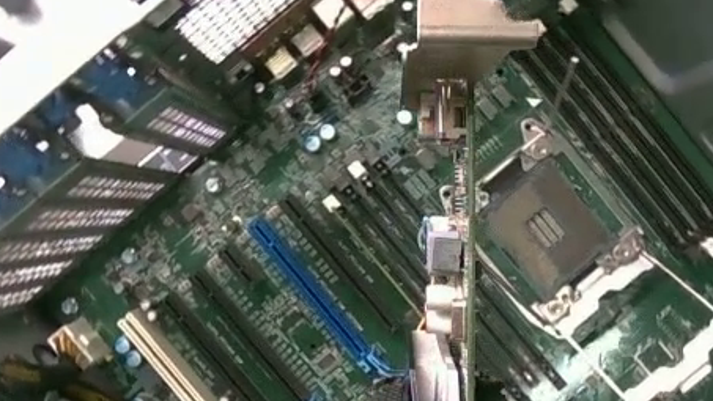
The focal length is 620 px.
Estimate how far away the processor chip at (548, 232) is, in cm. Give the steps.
Physical size ~ 6.0 cm
Opposite edges: (512, 184), (581, 274)
Apparent size = sqrt((581 - 512)**2 + (274 - 184)**2) = 113 px
Distance from the camera = focal length * physical size / apparent size = 620 * 6.0 / 113 = 32.9 cm
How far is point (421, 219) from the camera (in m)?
0.324
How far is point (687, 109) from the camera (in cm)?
31.7
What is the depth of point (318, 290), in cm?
32.3
